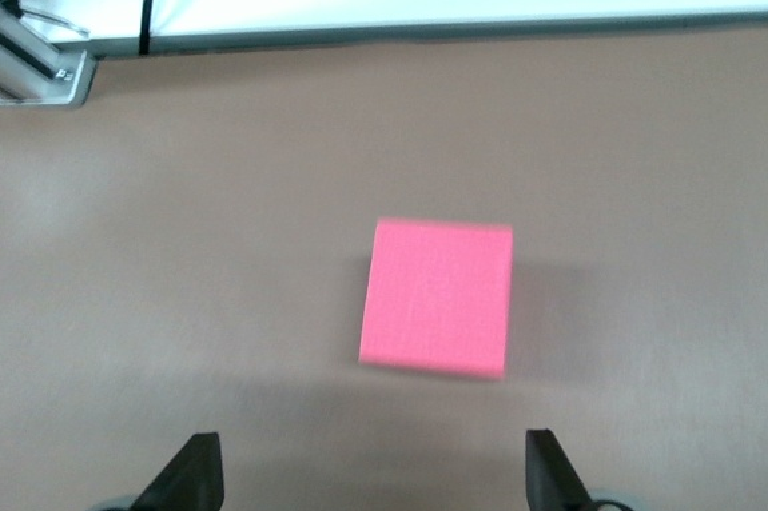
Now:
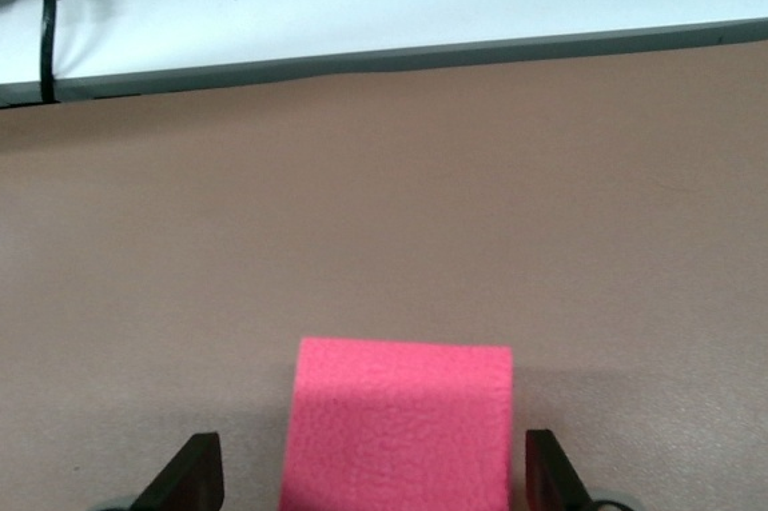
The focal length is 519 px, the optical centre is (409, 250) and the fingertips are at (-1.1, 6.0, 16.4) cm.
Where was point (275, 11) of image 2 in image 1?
out of view
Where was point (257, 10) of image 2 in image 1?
out of view
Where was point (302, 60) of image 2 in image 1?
[353, 30]
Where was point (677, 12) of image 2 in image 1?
[651, 3]
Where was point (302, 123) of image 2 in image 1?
[356, 81]
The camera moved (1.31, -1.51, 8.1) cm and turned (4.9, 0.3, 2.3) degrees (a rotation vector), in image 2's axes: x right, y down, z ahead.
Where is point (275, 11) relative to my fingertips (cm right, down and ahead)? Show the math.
In image 1: out of view, so can't triangulate
Estimated depth ≈ 28.8 cm
Right of the camera ≈ -7.5 cm
Down from the camera ≈ -13.4 cm
Offset = (right, down, depth) - fingertips = (-7.5, -13.4, 28.8) - (-1.1, 6.0, 16.4) = (-6.4, -19.4, 12.4) cm
Between the fingers? no
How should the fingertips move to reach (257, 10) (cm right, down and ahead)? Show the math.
In image 1: out of view, so can't triangulate
Estimated depth ≈ 29.1 cm
Right of the camera ≈ -8.6 cm
Down from the camera ≈ -13.6 cm
Offset = (right, down, depth) - fingertips = (-8.6, -13.6, 29.1) - (-1.1, 6.0, 16.4) = (-7.5, -19.6, 12.7) cm
Between the fingers? no
